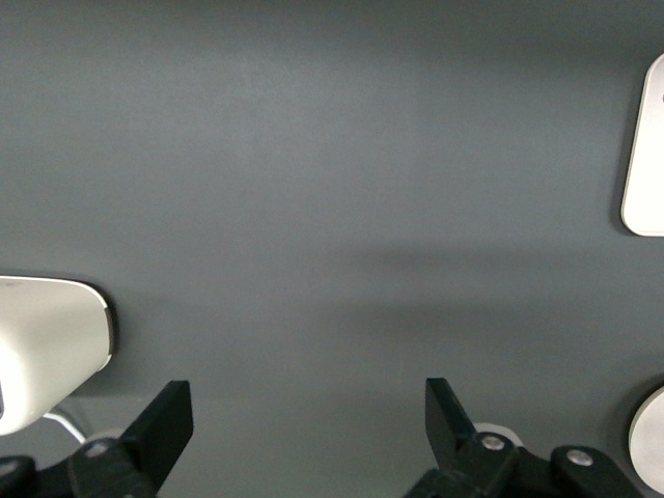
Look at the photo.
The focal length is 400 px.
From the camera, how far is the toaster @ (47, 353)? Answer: 434 millimeters
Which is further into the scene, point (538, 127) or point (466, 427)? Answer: Point (538, 127)
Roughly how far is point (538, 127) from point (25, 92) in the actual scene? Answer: 628 millimeters
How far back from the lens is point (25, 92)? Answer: 489 millimeters
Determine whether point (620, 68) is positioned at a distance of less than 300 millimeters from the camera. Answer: No
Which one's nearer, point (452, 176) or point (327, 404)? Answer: Point (452, 176)
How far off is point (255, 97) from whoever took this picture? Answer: 484 millimeters
